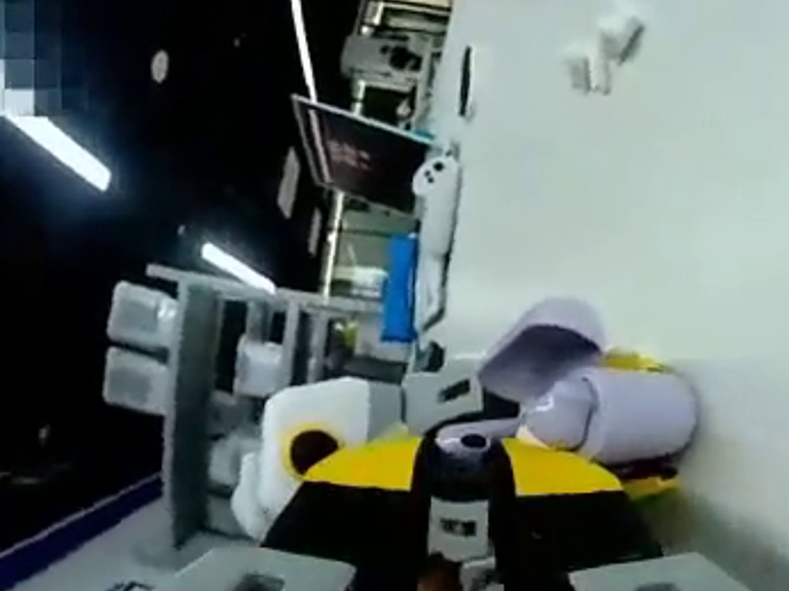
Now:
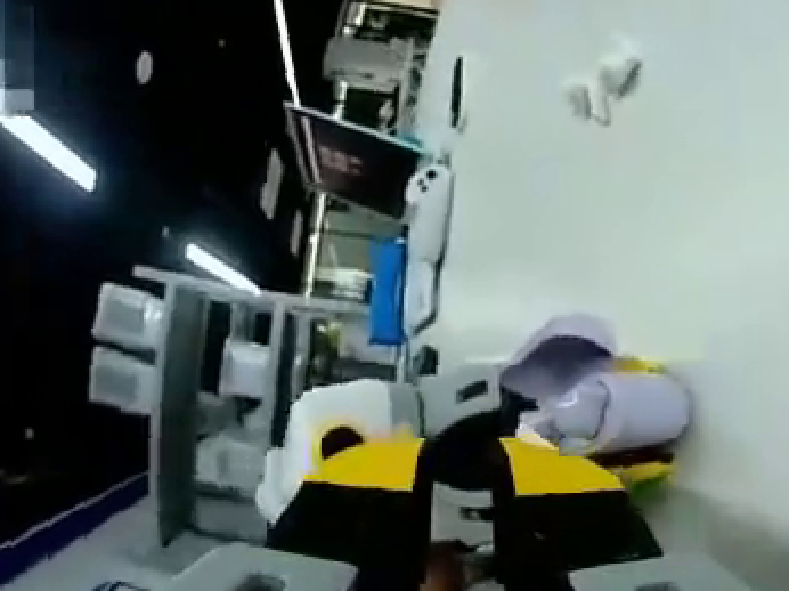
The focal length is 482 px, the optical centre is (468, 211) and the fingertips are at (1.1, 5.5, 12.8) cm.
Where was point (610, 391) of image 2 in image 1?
[597, 392]
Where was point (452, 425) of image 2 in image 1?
[436, 426]
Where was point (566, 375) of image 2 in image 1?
[548, 371]
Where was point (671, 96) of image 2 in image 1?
[670, 66]
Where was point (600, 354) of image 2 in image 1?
[587, 347]
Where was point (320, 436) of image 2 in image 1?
[290, 438]
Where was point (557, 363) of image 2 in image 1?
[538, 358]
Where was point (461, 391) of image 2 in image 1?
[444, 390]
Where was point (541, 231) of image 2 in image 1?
[541, 217]
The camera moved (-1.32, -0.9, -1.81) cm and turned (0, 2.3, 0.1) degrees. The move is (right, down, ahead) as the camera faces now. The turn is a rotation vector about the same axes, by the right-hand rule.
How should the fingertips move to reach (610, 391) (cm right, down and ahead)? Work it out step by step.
Match in image 1: (597, 392)
Lens distortion: too large to triangulate
Estimated depth ≈ 12.1 cm
Right of the camera ≈ 3.9 cm
Down from the camera ≈ 4.9 cm
Offset = (right, down, depth) − fingertips = (3.9, 4.9, 12.1) − (1.1, 5.5, 12.8) = (2.8, -0.6, -0.7) cm
Is that point where the fingertips would close? maybe
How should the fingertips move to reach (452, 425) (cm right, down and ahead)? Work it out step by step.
Match in image 1: (436, 426)
Lens distortion: large, but it mostly cancels out here
With the camera's turn undone = (436, 426) rotated by (0, -2.3, -0.1) degrees = (417, 427)
Disparity in x = 417 − 452 = -35 px
Pixels from centre = 417 − 468 = -51 px
Depth = (focal length × move right − pixels from centre × move ahead) / disparity = (482 × (-1.32) − (-51) × (-1.81)) / (-35) = (-636.24 − 92.31) / (-35) = -728.55 / (-35) = 20.8 cm
Right of the camera ≈ -0.7 cm
Down from the camera ≈ 9.9 cm
Offset = (right, down, depth) − fingertips = (-0.7, 9.9, 20.8) − (1.1, 5.5, 12.8) = (-1.8, 4.4, 8.0) cm
Is that point where the fingertips would close? no
